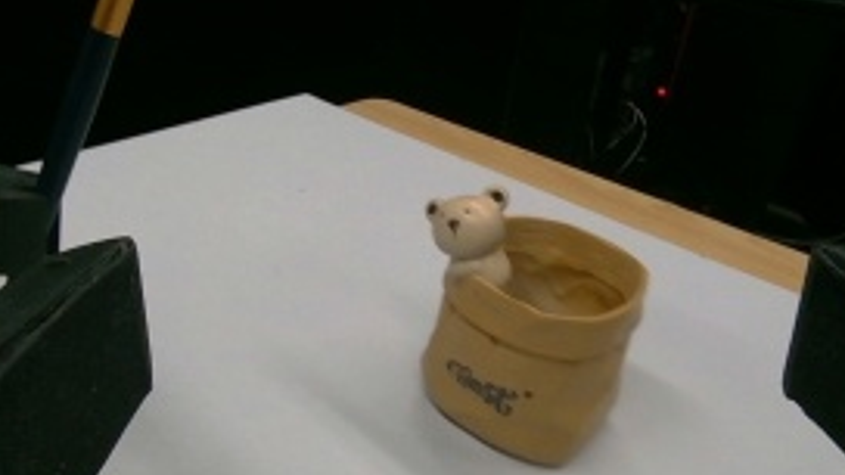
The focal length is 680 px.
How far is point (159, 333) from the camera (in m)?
0.338
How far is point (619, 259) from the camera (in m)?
0.276
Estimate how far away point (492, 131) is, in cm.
162.6
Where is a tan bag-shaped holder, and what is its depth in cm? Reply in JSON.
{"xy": [532, 336], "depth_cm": 24.4}
